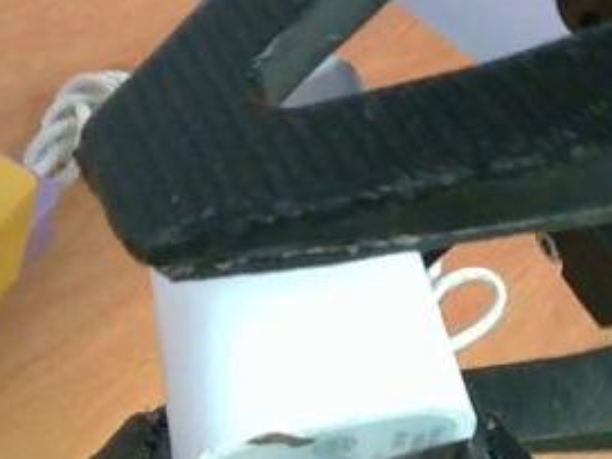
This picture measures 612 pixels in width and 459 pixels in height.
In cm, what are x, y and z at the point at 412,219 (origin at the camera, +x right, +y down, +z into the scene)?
(0.8, -0.1, 6.9)

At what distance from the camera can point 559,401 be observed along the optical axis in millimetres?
111

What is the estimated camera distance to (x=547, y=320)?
495 millimetres

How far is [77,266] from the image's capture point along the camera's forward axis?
0.41 meters

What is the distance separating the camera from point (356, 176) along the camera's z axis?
0.226ft

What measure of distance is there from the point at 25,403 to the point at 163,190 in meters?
0.32

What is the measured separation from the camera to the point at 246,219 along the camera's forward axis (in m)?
0.07

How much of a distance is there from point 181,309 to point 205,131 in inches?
0.78

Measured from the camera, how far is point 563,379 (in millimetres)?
112

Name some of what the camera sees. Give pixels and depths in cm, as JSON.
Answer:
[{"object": "white plug", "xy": [311, 374], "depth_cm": 8.0}]

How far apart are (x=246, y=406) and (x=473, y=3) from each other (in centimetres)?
63.5

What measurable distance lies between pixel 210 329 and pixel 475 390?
0.04m

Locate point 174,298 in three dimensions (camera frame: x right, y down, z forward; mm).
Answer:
(-13, 6, 86)

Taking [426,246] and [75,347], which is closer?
[426,246]

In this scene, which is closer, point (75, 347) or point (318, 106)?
point (318, 106)

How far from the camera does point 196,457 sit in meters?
0.08

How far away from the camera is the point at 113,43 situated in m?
0.52

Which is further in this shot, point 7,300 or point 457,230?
point 7,300
